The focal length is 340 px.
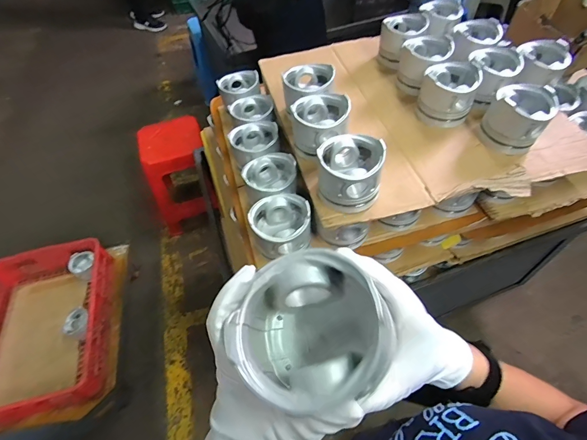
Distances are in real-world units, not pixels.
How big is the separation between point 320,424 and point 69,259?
1611 mm

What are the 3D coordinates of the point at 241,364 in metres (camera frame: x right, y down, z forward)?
(-0.034, 0.094, 0.227)

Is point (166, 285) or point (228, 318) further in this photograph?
point (166, 285)

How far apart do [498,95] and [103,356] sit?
1.457 m

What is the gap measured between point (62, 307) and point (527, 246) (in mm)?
1789

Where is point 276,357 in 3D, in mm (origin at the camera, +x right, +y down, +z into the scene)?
(-13, 107, 269)

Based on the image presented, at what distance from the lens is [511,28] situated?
2.687 ft

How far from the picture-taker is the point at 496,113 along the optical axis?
23.36 inches

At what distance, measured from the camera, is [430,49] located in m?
0.732

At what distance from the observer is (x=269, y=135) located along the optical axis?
774 mm

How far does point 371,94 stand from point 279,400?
696 millimetres

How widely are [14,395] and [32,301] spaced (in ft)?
1.219

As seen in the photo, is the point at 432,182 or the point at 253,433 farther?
the point at 432,182

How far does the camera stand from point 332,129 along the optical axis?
1.872ft

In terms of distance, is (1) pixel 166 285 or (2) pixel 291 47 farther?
(1) pixel 166 285

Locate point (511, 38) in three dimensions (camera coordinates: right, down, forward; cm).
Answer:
(55.0, -45.8, 83.8)

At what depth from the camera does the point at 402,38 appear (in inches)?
29.92

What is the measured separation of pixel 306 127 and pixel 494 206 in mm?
410

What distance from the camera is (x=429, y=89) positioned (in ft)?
2.079

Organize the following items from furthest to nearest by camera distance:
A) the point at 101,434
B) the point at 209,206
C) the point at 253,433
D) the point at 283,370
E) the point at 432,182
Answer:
the point at 101,434, the point at 209,206, the point at 432,182, the point at 283,370, the point at 253,433

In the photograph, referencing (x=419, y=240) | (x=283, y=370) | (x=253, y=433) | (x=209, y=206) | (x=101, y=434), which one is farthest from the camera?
(x=101, y=434)

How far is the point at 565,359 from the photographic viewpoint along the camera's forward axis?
1307 millimetres

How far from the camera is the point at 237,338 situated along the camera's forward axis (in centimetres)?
23.7
